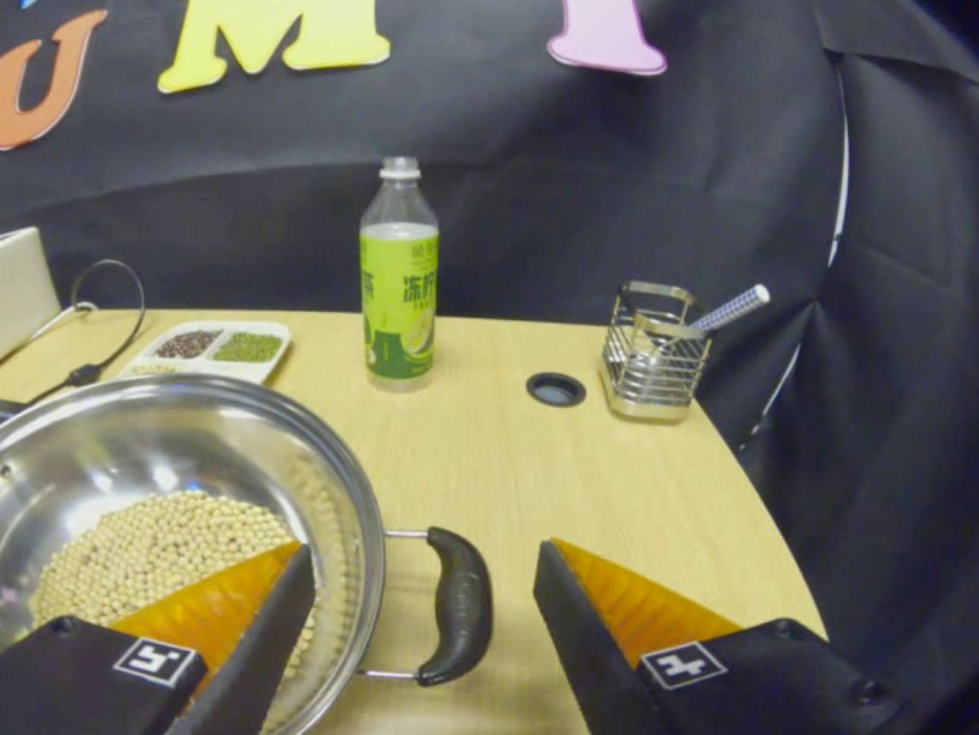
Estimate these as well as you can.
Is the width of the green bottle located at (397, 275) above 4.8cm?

yes

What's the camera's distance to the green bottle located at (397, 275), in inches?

13.1in

